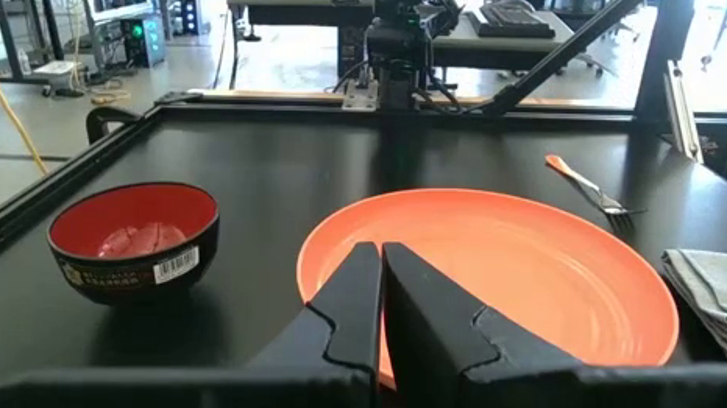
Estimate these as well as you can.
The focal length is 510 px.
Prompt: Depth comparison between pixel (189, 249) and pixel (481, 108): which is farther?
Response: Pixel (481, 108) is farther.

Prompt: Find the depth of pixel (520, 306). Measure in inches.
Response: That's 14.4 inches.

Prompt: Find the depth of pixel (186, 358). Measure in inches.
Response: 12.8 inches.

Prompt: Judging by depth only, is pixel (539, 161) nearer to the viewer than pixel (206, 235)?
Response: No

Prompt: How far away does pixel (423, 25) sit from the point where this was shot (inches)?
Response: 27.7 inches from the camera.

